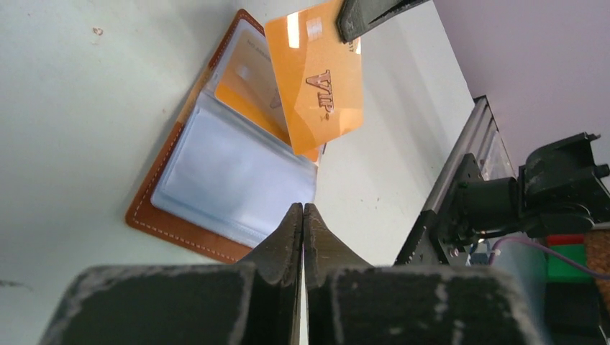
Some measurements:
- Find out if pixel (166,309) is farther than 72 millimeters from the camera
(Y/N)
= N
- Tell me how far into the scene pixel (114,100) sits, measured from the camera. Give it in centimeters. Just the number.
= 14.8
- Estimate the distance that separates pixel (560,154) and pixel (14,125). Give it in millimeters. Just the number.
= 425
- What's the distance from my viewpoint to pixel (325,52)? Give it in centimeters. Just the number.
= 16.5
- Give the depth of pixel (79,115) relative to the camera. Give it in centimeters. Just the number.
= 13.7
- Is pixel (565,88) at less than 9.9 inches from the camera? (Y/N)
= N
